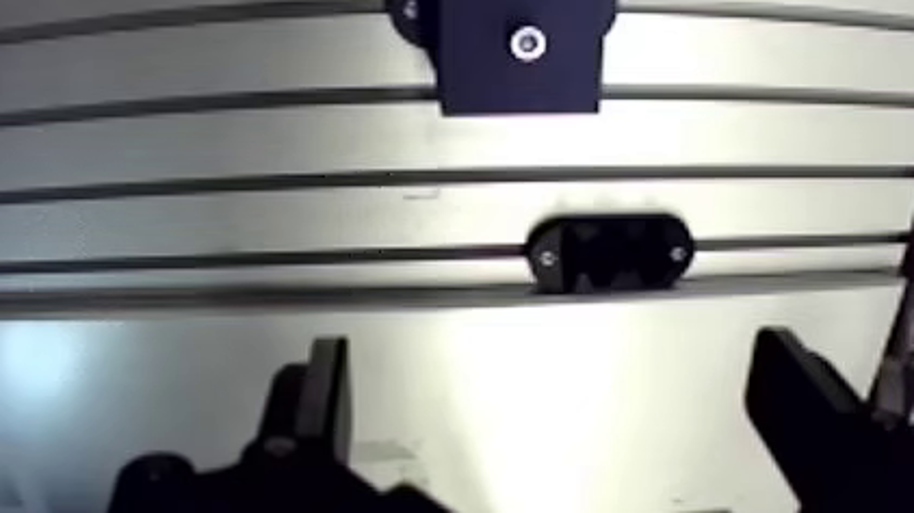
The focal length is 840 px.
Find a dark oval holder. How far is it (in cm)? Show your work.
Location: (609, 250)
Edges: (608, 213), (608, 293)
Apparent size = 293 - 213 = 80 px
Real size ≈ 4.7 cm
Distance = focal length * real size / apparent size = 840 * 4.7 / 80 = 49.4 cm
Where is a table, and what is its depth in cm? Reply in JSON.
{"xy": [35, 124], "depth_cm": 44.2}
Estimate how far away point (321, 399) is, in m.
0.14
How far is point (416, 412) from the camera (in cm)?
54.2
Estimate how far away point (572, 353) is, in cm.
52.1
